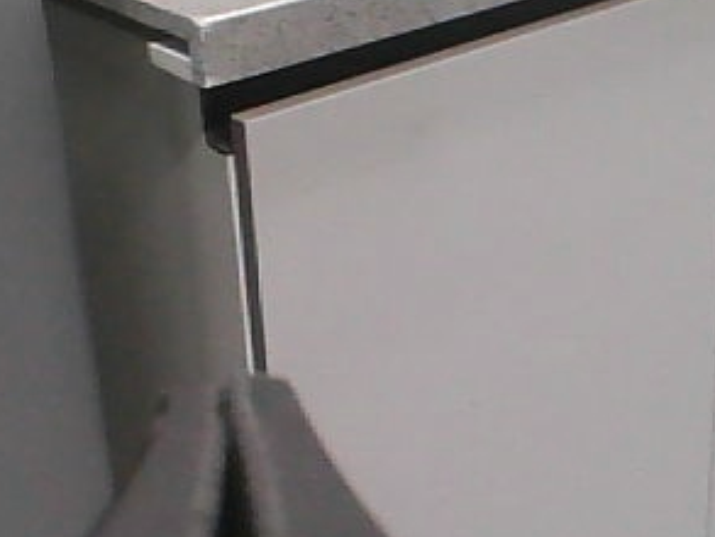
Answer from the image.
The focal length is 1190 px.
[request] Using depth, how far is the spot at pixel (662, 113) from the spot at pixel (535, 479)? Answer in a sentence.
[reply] A straight line from the spot at pixel (662, 113) to the spot at pixel (535, 479) would be 33.4 centimeters long.
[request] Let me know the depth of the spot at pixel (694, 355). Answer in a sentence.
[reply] As far as I can tell, the spot at pixel (694, 355) is 121.1 centimeters from the camera.
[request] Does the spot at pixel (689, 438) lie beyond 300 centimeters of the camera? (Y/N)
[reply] N.
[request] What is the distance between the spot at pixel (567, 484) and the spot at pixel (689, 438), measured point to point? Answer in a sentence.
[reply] A straight line from the spot at pixel (567, 484) to the spot at pixel (689, 438) would be 18.8 centimeters long.
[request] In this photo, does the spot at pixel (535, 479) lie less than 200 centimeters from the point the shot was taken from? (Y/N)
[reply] Y.
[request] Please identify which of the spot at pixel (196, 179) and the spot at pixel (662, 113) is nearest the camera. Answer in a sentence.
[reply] The spot at pixel (196, 179) and the spot at pixel (662, 113) differ in depth, and the closer of them is the spot at pixel (196, 179).
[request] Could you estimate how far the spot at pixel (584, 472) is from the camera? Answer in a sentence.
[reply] The photo places the spot at pixel (584, 472) at a depth of 114.0 centimeters.
